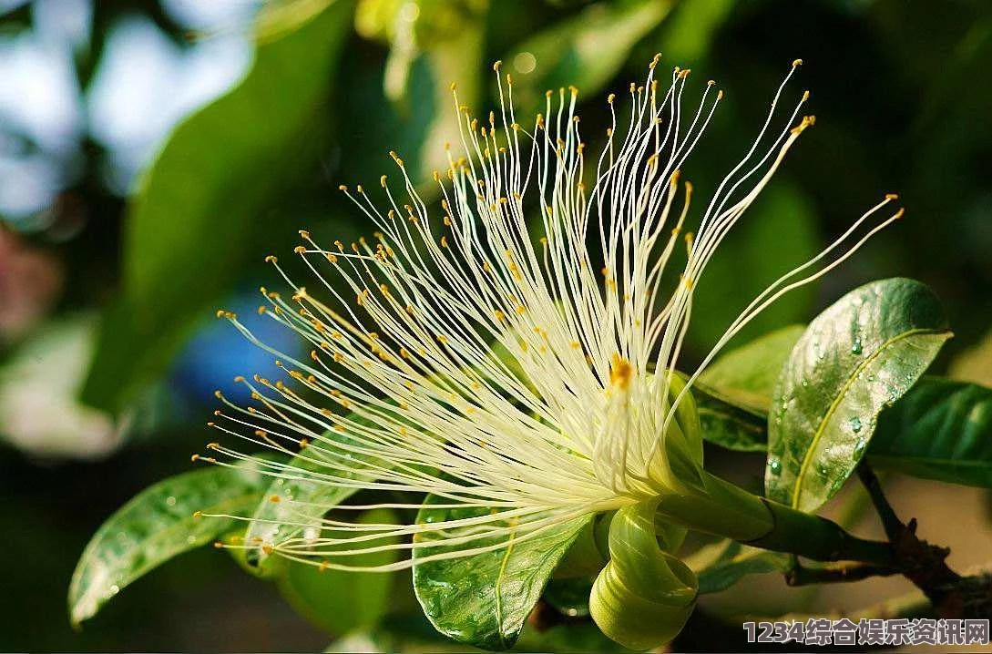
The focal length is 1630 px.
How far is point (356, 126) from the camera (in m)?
0.32
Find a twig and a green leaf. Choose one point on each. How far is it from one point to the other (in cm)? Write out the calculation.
Twig: pixel (836, 574), depth: about 21.5 cm
Green leaf: pixel (846, 385), depth: about 20.9 cm
Difference across the image: about 2.5 cm
Depth difference = 21.5 - 20.9 = 0.6 cm
Straight-line distance = sqrt(difference across the image^2 + depth difference^2) = sqrt(2.5^2 + 0.6^2) = 2.6 cm
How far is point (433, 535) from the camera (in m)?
0.21
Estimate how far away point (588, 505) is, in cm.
20.4
